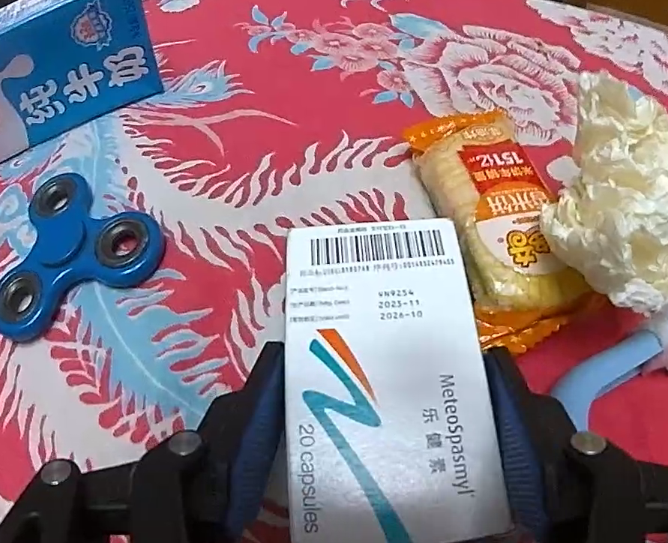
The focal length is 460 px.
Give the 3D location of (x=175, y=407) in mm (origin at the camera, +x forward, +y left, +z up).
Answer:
(127, 47, -40)

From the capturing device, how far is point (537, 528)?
68 mm

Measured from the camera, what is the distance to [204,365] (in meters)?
0.13

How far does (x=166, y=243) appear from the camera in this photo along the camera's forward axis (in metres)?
0.16

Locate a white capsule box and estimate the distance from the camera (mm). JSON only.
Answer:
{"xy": [383, 372], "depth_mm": 109}

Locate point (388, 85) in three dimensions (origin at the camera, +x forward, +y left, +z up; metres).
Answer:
(0.205, -0.025, 0.088)

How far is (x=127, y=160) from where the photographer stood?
18.0 centimetres

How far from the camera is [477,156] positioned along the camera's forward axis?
0.496 ft

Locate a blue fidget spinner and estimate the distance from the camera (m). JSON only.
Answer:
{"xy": [76, 258], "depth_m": 0.144}

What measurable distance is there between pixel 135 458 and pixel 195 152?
121mm

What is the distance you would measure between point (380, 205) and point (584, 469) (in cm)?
11.8

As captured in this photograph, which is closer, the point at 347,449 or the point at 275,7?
the point at 347,449

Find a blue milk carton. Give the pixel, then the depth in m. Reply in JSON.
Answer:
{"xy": [49, 79], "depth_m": 0.168}

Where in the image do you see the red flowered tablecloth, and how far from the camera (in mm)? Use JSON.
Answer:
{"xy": [262, 131], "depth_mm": 187}

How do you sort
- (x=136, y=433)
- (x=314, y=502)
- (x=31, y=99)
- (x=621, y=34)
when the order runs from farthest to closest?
1. (x=621, y=34)
2. (x=31, y=99)
3. (x=136, y=433)
4. (x=314, y=502)

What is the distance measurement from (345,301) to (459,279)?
3.1 cm

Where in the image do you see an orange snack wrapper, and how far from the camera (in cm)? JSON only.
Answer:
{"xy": [489, 213], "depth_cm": 13.6}

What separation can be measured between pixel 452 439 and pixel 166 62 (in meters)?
0.23

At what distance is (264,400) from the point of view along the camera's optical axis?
0.326 feet

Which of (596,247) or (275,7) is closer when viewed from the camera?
(596,247)

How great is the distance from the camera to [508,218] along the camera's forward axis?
5.28 inches

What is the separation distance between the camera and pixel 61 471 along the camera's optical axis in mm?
71

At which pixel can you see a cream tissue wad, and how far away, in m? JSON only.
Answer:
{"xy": [621, 190], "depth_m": 0.095}
